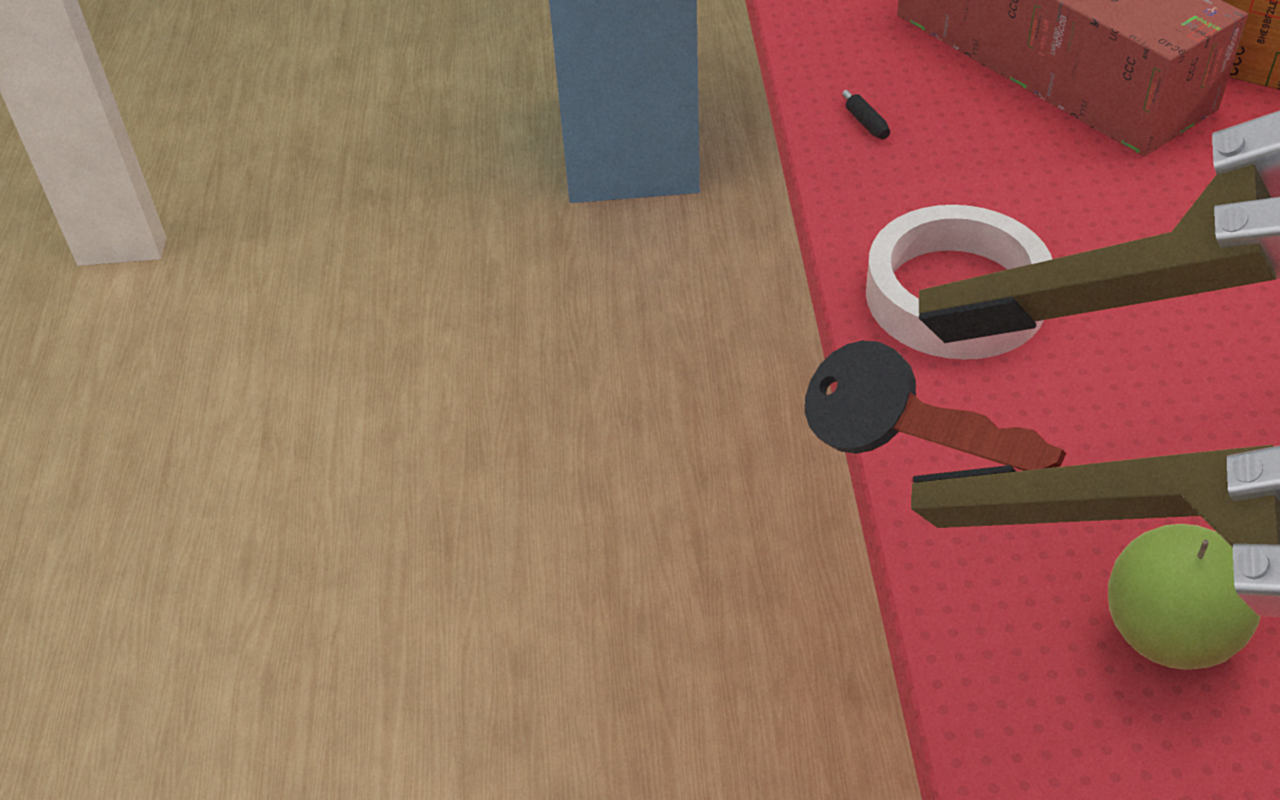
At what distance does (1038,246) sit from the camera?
786mm

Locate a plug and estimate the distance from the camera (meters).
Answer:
[866,115], 0.895 meters

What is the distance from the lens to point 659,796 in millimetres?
1560

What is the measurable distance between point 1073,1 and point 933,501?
697 mm

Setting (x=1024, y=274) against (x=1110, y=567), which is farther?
(x=1110, y=567)

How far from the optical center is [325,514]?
184.9 centimetres

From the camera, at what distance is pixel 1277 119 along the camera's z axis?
0.239 meters

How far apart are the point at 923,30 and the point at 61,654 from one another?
1288 millimetres

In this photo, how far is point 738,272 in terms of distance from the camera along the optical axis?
212.9 centimetres

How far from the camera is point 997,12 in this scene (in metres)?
0.910

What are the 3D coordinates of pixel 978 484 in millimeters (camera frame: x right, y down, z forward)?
(59, 15, 248)

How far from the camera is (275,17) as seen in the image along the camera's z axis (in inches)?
104.75

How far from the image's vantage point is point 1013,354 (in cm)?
76.4

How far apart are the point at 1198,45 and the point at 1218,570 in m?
0.374

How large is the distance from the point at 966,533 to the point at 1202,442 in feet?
0.448

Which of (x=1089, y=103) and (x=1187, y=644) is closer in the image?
(x=1187, y=644)

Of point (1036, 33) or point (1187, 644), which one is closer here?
point (1187, 644)

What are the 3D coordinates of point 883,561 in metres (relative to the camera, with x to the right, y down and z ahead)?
(0.115, 0.077, 0.677)
